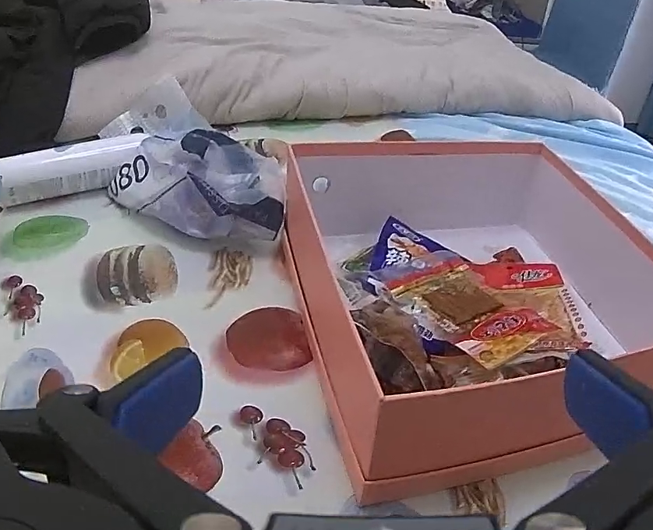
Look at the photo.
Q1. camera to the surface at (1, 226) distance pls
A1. 23.9 inches

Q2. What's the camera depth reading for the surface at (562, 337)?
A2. 18.0 inches

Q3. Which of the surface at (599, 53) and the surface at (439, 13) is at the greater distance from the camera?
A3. the surface at (599, 53)

